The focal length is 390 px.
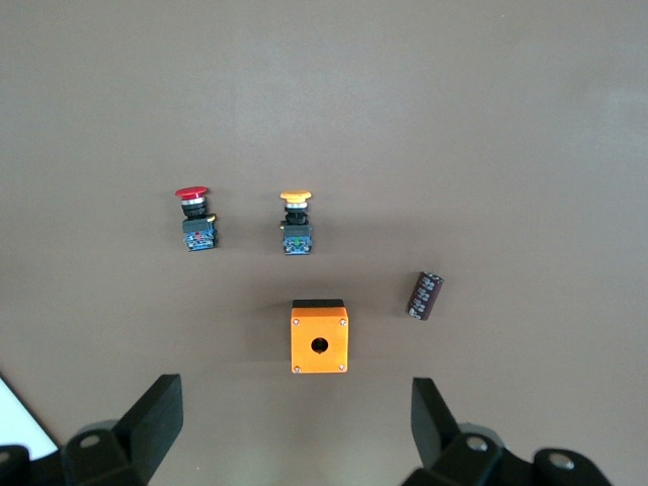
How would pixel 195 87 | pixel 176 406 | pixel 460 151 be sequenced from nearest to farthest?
pixel 176 406
pixel 195 87
pixel 460 151

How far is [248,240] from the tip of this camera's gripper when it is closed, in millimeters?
378

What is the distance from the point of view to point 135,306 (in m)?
0.537

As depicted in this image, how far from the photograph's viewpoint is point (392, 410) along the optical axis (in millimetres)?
599

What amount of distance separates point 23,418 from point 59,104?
44.1 centimetres

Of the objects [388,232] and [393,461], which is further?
[393,461]

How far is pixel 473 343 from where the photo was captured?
57.9 centimetres

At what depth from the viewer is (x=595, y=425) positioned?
626 mm

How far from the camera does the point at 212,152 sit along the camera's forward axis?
1.624 feet

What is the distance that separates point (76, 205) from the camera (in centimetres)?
50.1

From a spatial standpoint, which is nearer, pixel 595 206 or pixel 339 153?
pixel 339 153

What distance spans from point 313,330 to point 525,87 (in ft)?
1.349

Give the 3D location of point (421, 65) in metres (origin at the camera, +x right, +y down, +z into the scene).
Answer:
(0.118, -0.223, 0.484)

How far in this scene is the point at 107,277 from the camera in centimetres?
52.6

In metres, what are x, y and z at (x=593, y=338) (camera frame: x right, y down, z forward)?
(0.405, 0.143, 0.588)

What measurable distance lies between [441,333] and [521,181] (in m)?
0.240

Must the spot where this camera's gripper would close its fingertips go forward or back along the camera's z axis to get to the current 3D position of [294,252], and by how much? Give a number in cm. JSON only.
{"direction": "forward", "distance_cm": 34.0}

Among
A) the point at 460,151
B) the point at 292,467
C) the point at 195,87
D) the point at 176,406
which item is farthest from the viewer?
the point at 292,467

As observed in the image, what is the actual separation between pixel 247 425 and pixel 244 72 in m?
0.499

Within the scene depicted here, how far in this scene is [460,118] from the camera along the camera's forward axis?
19.76 inches

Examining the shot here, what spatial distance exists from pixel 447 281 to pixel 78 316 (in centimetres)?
51.5

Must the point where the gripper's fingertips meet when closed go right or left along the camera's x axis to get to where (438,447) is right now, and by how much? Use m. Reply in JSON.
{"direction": "right", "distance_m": 0.044}

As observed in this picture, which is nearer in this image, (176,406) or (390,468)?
(176,406)

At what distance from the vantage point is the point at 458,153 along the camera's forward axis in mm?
512

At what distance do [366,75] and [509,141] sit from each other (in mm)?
208

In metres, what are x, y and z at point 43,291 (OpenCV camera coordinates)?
(-0.384, 0.063, 0.525)

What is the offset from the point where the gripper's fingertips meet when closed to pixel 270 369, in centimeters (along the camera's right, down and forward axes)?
(-7.1, 12.2, 40.7)
